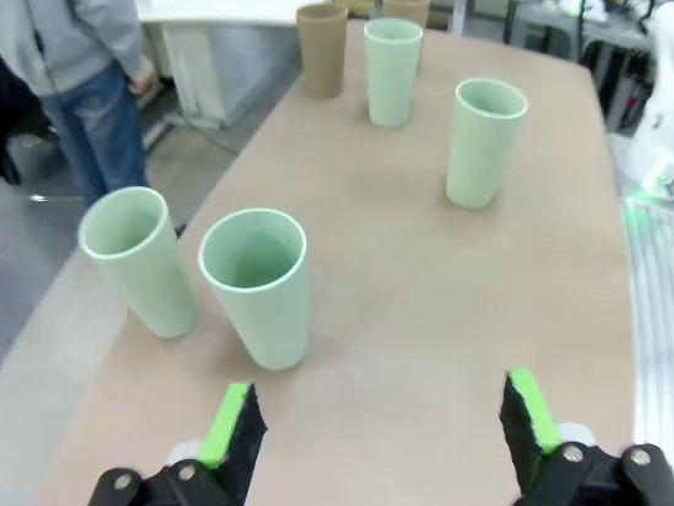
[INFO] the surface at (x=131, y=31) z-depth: 98 cm
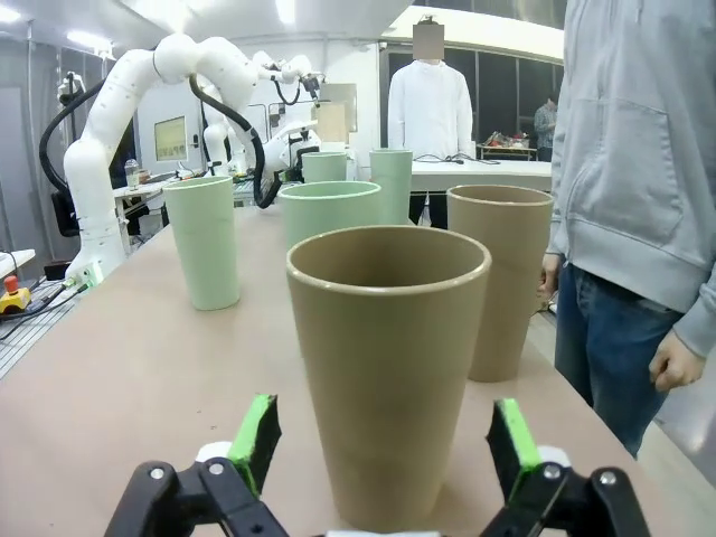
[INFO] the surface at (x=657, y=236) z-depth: 42 cm
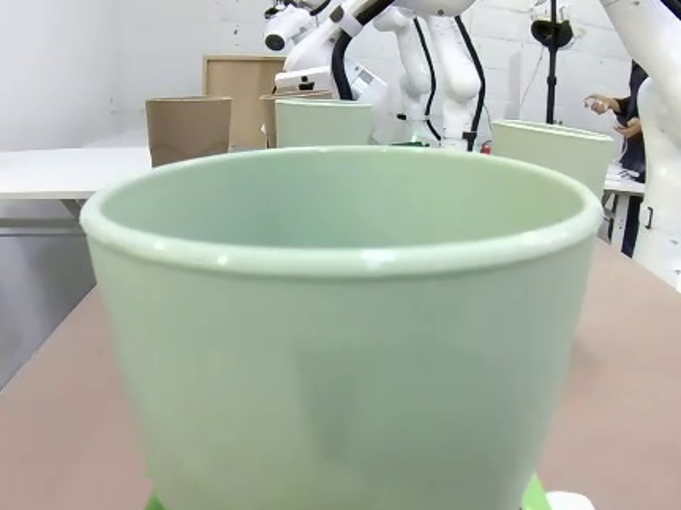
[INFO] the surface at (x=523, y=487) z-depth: 9 cm
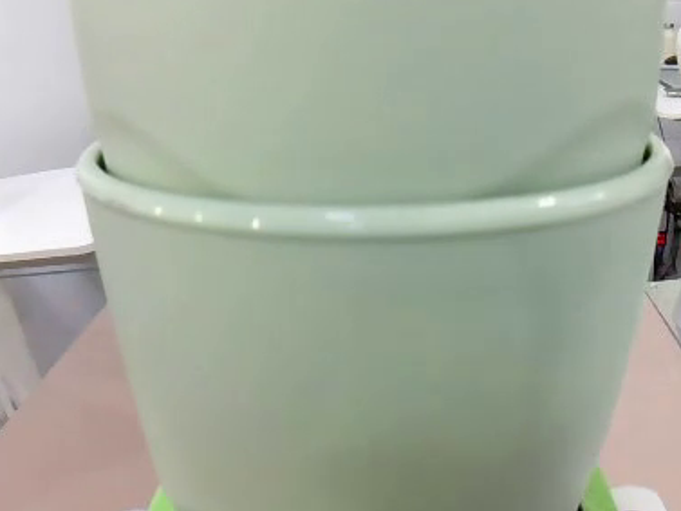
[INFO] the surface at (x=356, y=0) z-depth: 5 cm
